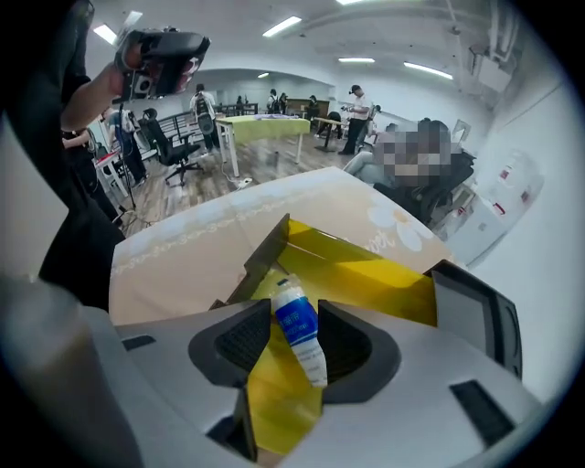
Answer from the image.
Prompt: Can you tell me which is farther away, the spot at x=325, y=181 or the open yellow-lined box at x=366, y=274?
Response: the spot at x=325, y=181

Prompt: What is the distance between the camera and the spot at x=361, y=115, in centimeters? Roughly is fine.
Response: approximately 253 centimeters

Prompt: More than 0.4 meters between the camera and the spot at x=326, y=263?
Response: no

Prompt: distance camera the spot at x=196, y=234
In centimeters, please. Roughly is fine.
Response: approximately 19 centimeters

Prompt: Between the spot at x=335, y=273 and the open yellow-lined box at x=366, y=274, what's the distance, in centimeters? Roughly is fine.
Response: approximately 4 centimeters

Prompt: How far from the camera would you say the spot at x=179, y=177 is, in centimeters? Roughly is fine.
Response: approximately 168 centimeters

